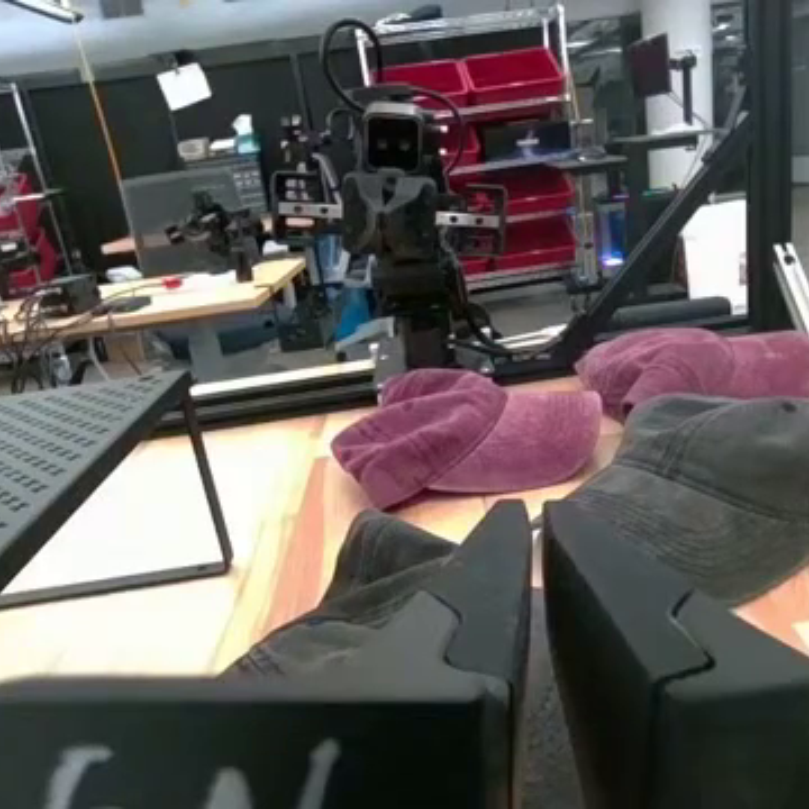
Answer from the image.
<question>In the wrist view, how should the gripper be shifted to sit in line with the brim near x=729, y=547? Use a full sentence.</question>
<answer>To point right at the brim near x=729, y=547, I need to shift 0.128 metres right and 0.149 metres down.</answer>
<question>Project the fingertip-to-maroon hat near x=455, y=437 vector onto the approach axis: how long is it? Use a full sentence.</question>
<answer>Along the tool axis, the maroon hat near x=455, y=437 sits beyond the tool tip by 0.399 metres.</answer>
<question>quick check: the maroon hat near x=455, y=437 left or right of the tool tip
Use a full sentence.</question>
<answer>Relative to my fingers, the maroon hat near x=455, y=437 is on my left.</answer>
